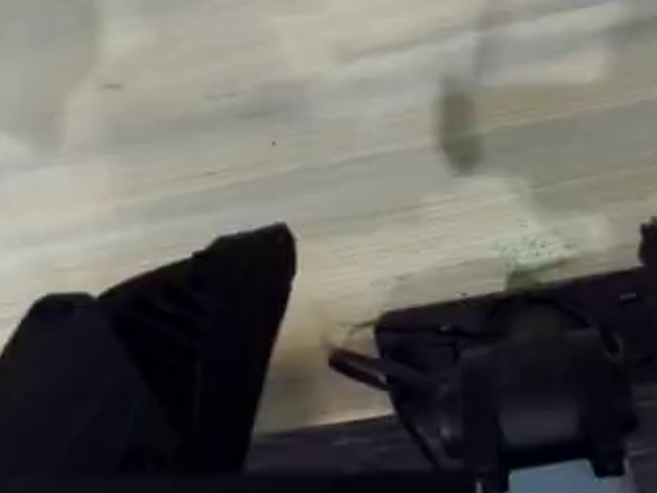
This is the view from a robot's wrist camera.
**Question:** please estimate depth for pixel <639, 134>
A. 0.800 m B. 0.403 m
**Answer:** B

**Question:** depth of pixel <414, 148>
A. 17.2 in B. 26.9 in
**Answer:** A

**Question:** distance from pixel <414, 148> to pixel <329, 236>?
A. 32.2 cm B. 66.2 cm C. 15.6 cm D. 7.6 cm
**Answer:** D

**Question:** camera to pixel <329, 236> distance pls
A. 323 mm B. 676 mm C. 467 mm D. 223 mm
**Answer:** C

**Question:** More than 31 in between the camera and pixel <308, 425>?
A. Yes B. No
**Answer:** B

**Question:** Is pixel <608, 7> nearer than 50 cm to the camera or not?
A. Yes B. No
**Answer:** A

